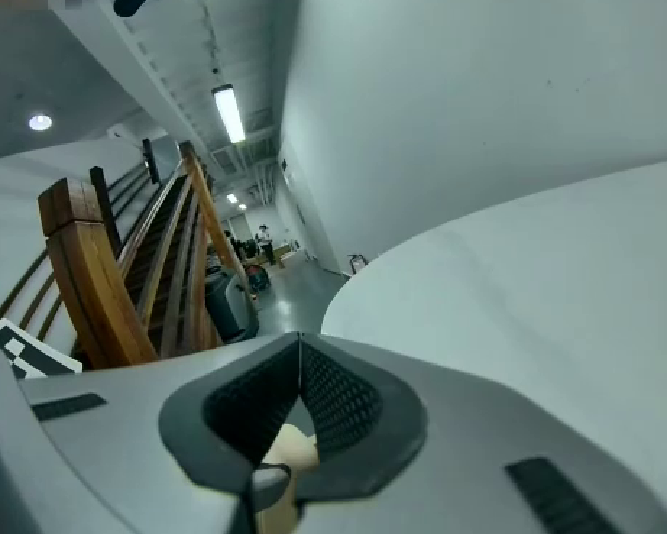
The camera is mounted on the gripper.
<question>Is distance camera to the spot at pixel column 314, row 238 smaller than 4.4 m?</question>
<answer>yes</answer>
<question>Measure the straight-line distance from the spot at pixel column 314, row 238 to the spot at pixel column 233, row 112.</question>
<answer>around 2.06 m</answer>
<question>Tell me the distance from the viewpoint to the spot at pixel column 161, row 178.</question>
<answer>around 3.54 m</answer>
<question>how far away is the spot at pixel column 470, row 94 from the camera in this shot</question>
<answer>around 0.45 m</answer>
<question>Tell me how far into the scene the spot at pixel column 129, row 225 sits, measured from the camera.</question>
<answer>around 2.49 m</answer>
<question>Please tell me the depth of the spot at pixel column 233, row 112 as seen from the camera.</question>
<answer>around 1.75 m</answer>
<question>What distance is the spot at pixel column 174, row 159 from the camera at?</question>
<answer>around 3.55 m</answer>
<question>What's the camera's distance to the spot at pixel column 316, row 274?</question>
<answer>around 3.47 m</answer>
